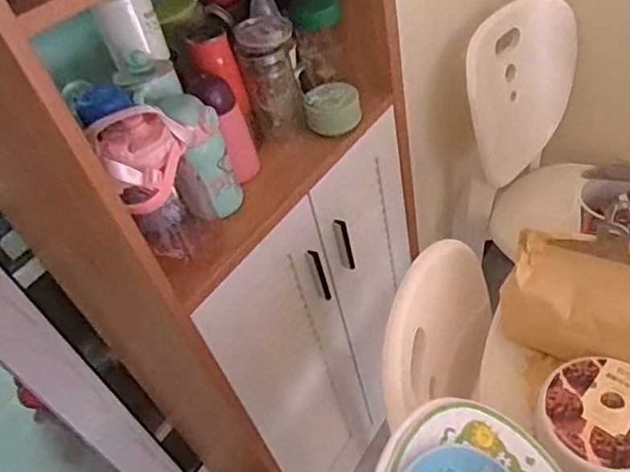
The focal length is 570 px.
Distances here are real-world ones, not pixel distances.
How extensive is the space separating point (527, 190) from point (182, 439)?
95.7 centimetres

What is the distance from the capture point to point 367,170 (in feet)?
3.216

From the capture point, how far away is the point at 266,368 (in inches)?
37.89

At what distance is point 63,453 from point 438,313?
121.2cm

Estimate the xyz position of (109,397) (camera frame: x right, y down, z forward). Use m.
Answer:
(-0.386, 0.310, 1.130)

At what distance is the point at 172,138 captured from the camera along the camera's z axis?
0.677 metres

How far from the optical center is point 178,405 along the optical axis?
1150 millimetres

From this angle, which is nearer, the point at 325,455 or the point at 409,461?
the point at 409,461

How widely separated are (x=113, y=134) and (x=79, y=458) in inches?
44.78

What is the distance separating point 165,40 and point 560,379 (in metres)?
0.698

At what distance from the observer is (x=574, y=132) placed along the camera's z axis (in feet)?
5.218

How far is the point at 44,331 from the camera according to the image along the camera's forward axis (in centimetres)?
99.6

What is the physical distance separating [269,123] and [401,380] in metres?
0.494

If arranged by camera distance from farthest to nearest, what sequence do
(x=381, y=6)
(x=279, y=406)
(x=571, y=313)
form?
(x=279, y=406)
(x=381, y=6)
(x=571, y=313)

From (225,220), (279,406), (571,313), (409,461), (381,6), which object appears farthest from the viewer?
(279,406)

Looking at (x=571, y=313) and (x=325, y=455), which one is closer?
(x=571, y=313)

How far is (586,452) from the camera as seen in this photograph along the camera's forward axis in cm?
53.4

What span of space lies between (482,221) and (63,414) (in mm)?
960

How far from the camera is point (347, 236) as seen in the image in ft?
3.184

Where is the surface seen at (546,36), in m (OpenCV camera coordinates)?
(0.478, -0.411, 1.124)

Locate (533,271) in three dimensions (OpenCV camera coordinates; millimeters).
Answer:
(261, 42, 646)

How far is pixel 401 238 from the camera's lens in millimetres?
1166

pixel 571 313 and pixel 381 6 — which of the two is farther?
pixel 381 6
